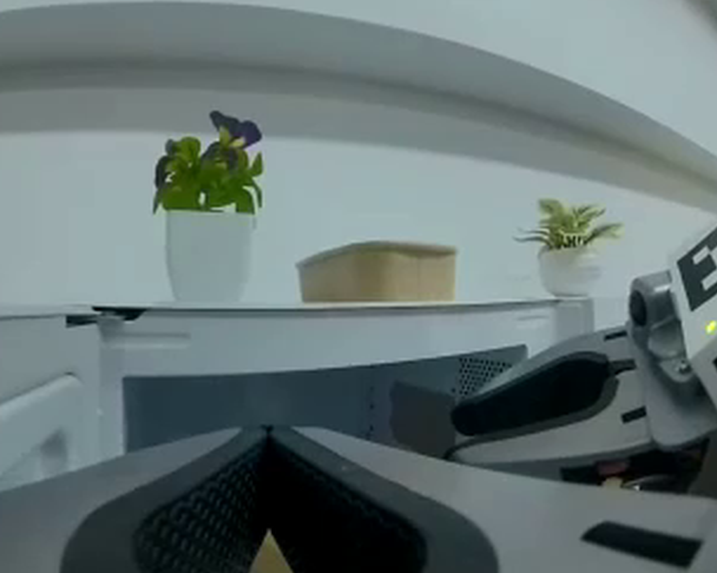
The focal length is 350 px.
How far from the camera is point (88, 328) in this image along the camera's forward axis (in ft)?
0.356

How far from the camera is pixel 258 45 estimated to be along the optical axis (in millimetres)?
537

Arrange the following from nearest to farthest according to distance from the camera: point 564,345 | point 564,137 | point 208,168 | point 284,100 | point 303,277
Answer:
point 564,345 < point 208,168 < point 303,277 < point 284,100 < point 564,137

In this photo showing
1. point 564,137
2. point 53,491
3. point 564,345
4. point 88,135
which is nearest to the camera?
point 53,491

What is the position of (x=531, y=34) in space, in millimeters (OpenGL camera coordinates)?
(410, 529, -671)

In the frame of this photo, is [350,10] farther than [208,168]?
Yes

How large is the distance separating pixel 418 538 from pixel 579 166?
1123 mm

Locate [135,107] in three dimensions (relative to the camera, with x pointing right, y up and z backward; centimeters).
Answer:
(-39.1, 32.7, -50.8)

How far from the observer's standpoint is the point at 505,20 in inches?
25.34

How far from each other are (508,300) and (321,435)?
0.654 feet

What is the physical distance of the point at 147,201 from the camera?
51.7 centimetres

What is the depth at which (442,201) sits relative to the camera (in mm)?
739

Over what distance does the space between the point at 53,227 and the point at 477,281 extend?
82.2cm

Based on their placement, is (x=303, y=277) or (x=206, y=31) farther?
(x=206, y=31)

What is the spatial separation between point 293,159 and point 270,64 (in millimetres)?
201

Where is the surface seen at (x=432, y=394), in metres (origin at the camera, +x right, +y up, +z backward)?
(0.077, -0.110, -0.370)

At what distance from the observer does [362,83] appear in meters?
0.685

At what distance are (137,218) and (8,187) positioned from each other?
26.2 centimetres

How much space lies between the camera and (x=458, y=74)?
2.247 ft

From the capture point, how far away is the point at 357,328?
19.7 cm

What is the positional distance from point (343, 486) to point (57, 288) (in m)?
0.614

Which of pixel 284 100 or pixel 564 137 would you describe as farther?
pixel 564 137

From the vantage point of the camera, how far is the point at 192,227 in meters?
0.228
